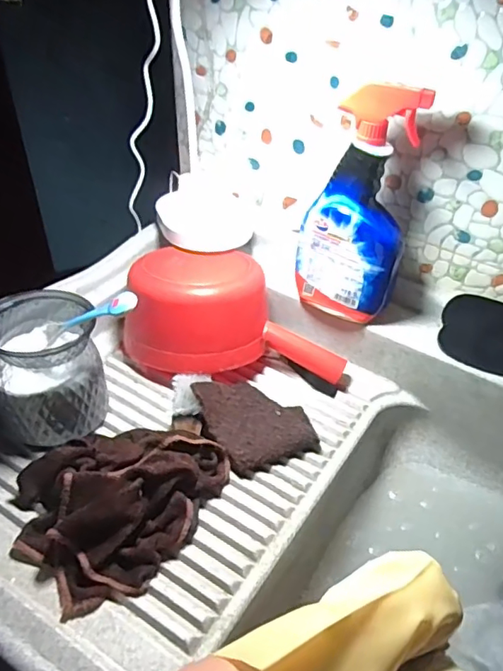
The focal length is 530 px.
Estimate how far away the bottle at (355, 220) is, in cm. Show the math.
Edges: (386, 83), (335, 317)
Real size ≈ 27.4 cm
Size in pixels = √((386 − 335)² + (317 − 83)²) = 239 px
Depth = focal length × real size / size in pixels = 530 × 27.4 / 239 = 60.8 cm
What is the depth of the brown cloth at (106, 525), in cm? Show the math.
Edges: (17, 483), (227, 483)
Real size ≈ 19.2 cm
Size in pixels = 227 − 17 = 210 px
Depth = focal length × real size / size in pixels = 530 × 19.2 / 210 = 48.5 cm
